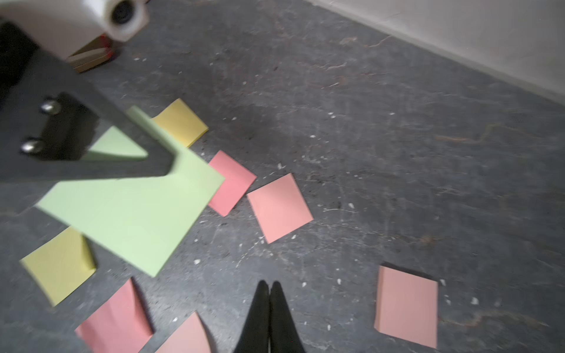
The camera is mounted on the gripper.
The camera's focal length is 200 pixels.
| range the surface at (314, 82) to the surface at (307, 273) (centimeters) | 30.5 |
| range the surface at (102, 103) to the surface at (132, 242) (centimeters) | 8.0 |
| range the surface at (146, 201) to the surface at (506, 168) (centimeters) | 52.5 |
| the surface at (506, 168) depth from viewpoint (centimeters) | 33.7 |
